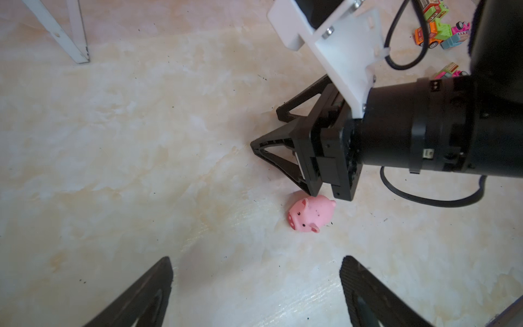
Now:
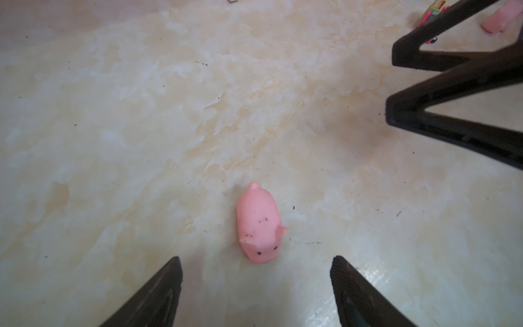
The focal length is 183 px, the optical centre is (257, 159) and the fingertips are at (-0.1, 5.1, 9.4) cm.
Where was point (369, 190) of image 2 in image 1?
[368, 199]
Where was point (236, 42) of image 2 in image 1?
[290, 65]
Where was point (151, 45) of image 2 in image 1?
[227, 54]
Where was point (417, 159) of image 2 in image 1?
[407, 185]
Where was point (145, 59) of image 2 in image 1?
[222, 66]
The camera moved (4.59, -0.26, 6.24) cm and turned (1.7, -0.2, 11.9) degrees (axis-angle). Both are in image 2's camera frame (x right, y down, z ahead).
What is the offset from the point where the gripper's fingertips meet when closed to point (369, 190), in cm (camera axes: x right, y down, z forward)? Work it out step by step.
In image 1: (368, 199)
Lens distortion: small
With the camera's turn undone = (368, 199) rotated by (-1.7, 0.2, -11.9) degrees = (376, 181)
Disparity in y = 181 - 190 = -9 px, too small to triangulate
Depth by eye ≈ 16.5 cm
Right of the camera ≈ 10.1 cm
Down from the camera ≈ 2.6 cm
Offset = (right, down, depth) - fingertips = (10.1, 2.6, 16.5) - (-0.1, 5.1, 9.4) = (10.2, -2.5, 7.1) cm
Between the fingers? no
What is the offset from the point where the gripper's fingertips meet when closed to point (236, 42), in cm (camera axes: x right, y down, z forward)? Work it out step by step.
In image 1: (290, 65)
Lens distortion: small
With the camera's turn undone = (290, 65) rotated by (-1.7, 0.2, -11.9) degrees = (271, 67)
Disparity in x = 271 - 236 = 35 px
Pixels from centre = 271 - 257 = 14 px
Depth = (focal length · move right - pixels from centre · move ahead) / disparity = (183 · 4.59 - 14 · 6.24) / 35 = (839.97 - 87.36) / 35 = 752.61 / 35 = 21.5 cm
Right of the camera ≈ -2.5 cm
Down from the camera ≈ -12.9 cm
Offset = (right, down, depth) - fingertips = (-2.5, -12.9, 21.5) - (-0.1, 5.1, 9.4) = (-2.4, -18.0, 12.1) cm
Between the fingers? no
